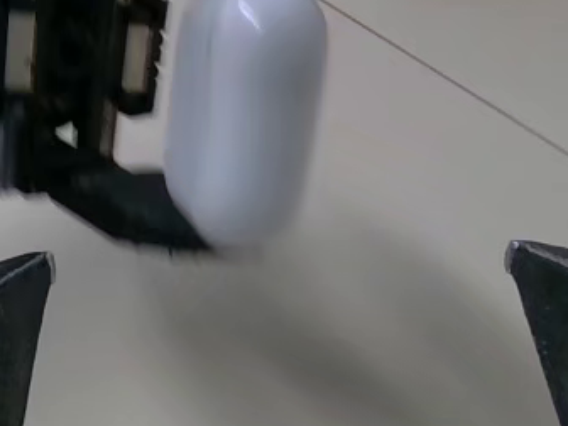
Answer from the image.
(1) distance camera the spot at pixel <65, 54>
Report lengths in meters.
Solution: 0.180
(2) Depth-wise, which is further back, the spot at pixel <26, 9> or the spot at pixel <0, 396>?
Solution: spot at pixel <26, 9>
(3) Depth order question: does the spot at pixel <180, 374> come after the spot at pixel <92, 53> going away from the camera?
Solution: yes
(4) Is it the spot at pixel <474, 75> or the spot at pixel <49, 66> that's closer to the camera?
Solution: spot at pixel <49, 66>
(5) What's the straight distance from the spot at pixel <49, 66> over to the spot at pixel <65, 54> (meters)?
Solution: 0.006
